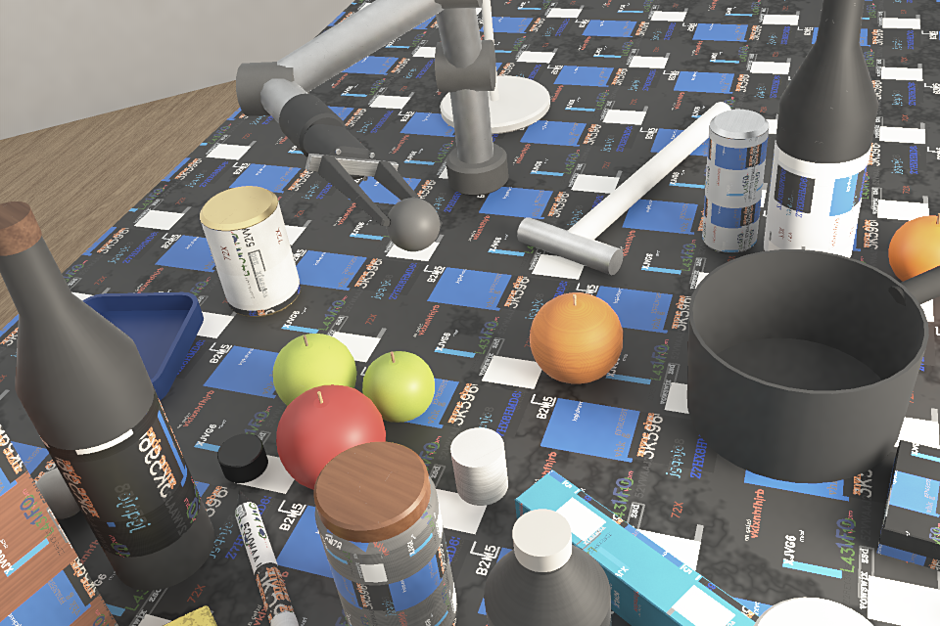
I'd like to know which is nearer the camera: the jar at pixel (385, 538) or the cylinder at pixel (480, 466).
the jar
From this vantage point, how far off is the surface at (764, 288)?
79.4 cm
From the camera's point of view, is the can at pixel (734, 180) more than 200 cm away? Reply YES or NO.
NO
